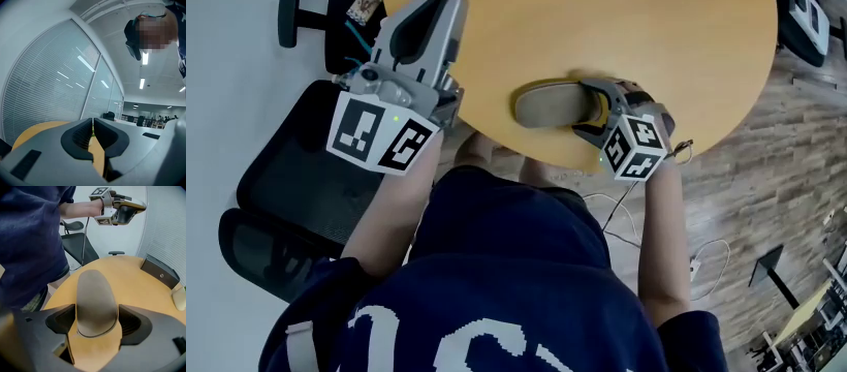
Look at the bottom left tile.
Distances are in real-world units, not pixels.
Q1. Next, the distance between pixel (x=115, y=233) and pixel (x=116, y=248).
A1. The distance is about 23.2 cm.

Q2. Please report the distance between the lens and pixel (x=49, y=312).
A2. About 4.7 cm from the camera.

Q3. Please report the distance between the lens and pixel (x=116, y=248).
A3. I'd estimate 74.6 cm.

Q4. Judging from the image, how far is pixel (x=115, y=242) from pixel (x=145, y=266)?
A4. Looks like 65.9 cm.

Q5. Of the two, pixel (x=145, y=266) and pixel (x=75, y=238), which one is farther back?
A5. Pixel (x=75, y=238) is the farther one.

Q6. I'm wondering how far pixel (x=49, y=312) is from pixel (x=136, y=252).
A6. I'd say 113.1 cm.

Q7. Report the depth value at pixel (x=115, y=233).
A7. I'd estimate 59.9 cm.

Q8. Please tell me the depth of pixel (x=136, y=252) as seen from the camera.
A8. Around 71.5 cm.

